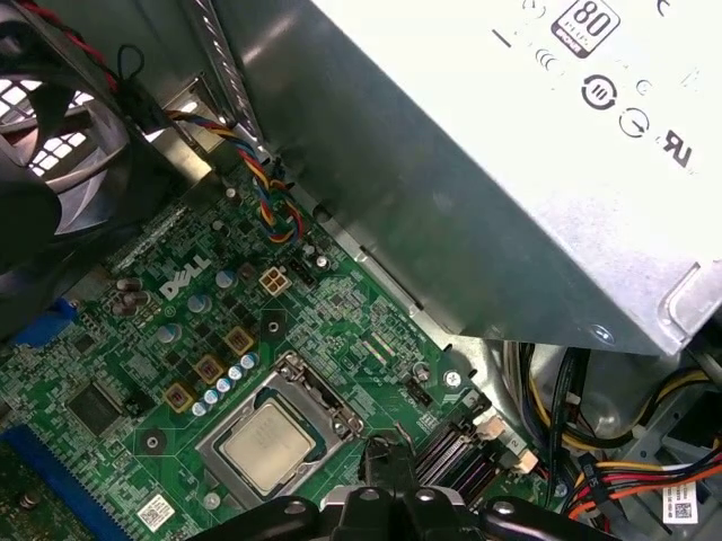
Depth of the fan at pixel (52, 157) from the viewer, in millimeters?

156 mm

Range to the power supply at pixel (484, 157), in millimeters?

77 mm

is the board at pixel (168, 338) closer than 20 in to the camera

Yep

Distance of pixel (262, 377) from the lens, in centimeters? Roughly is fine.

21 cm

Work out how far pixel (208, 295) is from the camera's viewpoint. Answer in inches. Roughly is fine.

8 in

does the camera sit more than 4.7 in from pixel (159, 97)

Yep

